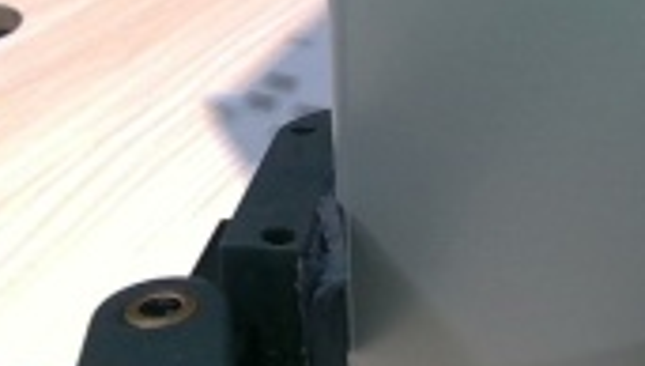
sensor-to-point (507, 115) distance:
7.3 cm
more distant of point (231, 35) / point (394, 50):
Point (231, 35)
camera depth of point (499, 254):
8.3 cm
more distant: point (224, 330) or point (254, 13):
Point (254, 13)
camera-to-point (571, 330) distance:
8.6 cm
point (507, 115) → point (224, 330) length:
3.1 cm
